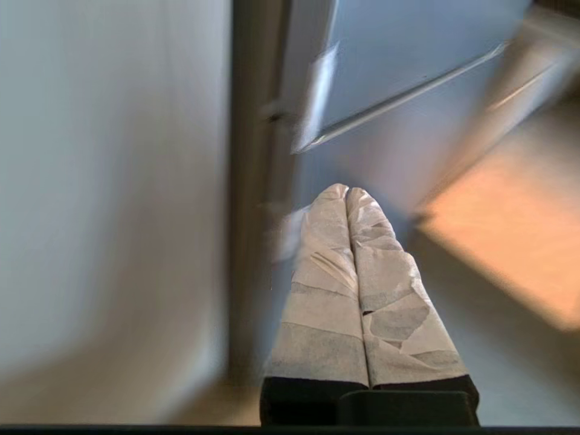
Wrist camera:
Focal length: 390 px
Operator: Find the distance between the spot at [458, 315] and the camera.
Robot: 1237 mm
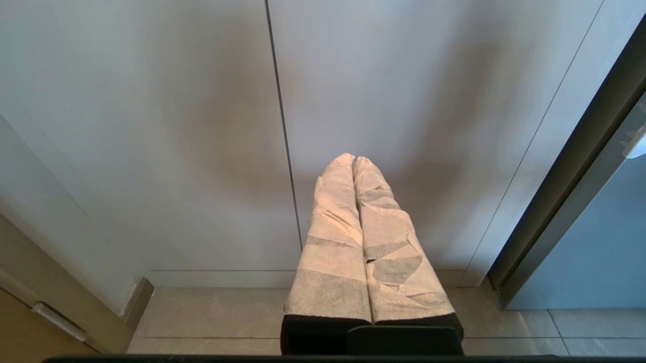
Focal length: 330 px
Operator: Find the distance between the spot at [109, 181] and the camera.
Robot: 660 mm
